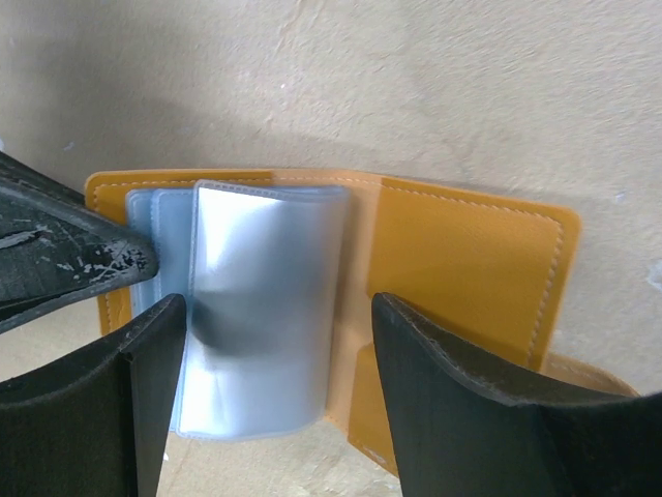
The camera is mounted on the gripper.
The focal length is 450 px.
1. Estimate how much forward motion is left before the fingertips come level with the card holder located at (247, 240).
Around 0.8 centimeters forward.
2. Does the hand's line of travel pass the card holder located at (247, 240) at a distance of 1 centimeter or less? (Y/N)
N.
